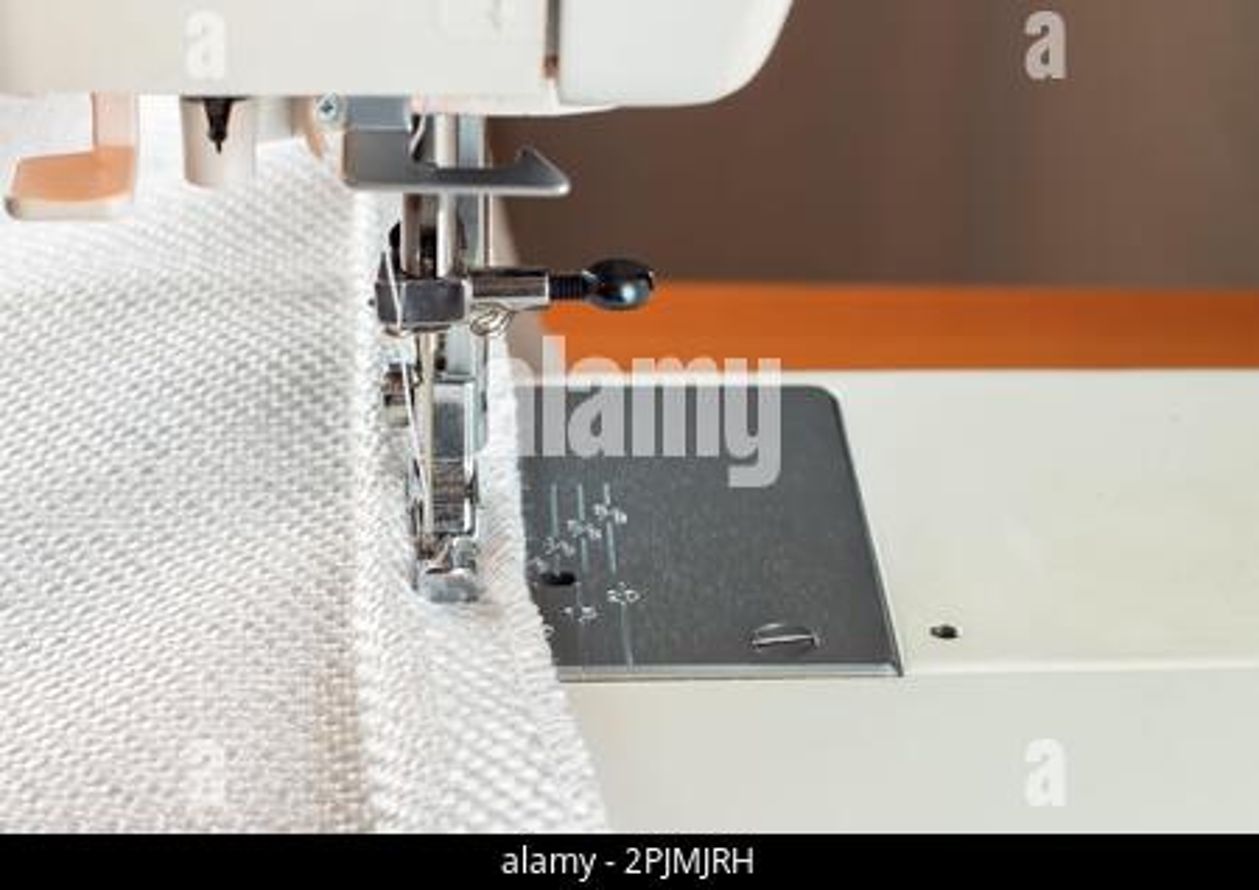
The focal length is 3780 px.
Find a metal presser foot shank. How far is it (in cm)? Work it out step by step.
Location: (451, 306)
Opposite edges: (451, 116), (463, 597)
Span in the image = √((463 − 451)² + (597 − 116)²) = 481 px
Physical span ≈ 5.9 cm
Distance = focal length × physical span ÷ span in the image = 3780 × 5.9 ÷ 481 = 46.4 cm
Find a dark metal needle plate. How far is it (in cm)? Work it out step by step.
Location: (703, 552)
Opposite edges: (527, 521), (879, 583)
Span in the image = √((879 − 527)² + (583 − 521)²) = 357 px
Physical span ≈ 4.8 cm
Distance = focal length × physical span ÷ span in the image = 3780 × 4.8 ÷ 357 = 50.8 cm
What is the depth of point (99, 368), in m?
0.513
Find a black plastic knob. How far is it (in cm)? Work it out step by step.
Location: (608, 286)
Opposite edges: (552, 286), (653, 284)
Span in the image = √((653 − 552)² + (286 − 284)²) = 101 px
Physical span ≈ 1.3 cm
Distance = focal length × physical span ÷ span in the image = 3780 × 1.3 ÷ 101 = 48.7 cm
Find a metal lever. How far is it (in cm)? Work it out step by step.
Location: (504, 292)
Opposite edges: (376, 300), (653, 281)
Span in the image = √((653 − 376)² + (300 − 281)²) = 278 px
Physical span ≈ 3.4 cm
Distance = focal length × physical span ÷ span in the image = 3780 × 3.4 ÷ 278 = 46.2 cm
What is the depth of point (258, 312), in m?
0.523
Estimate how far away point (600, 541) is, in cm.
50.5
